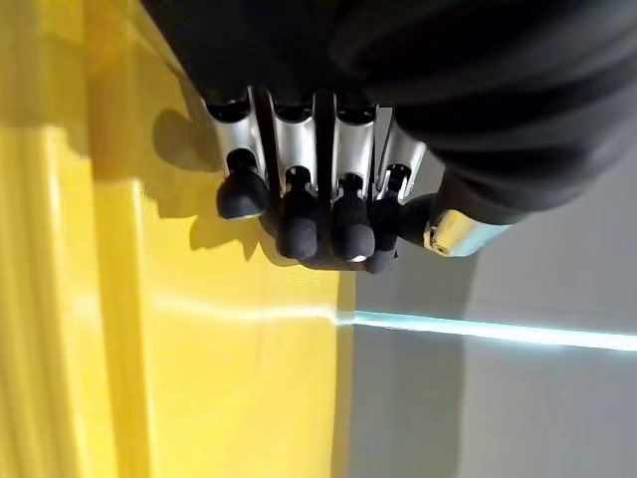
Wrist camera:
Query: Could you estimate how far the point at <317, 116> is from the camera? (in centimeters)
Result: Approximately 9.1 cm.
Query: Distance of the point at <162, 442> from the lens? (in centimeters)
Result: Approximately 10.3 cm.
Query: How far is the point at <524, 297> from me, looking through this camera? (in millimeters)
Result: Approximately 754 mm.
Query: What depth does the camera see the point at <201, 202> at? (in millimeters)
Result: Approximately 113 mm.
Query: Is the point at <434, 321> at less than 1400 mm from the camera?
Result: Yes.
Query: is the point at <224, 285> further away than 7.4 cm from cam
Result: Yes.
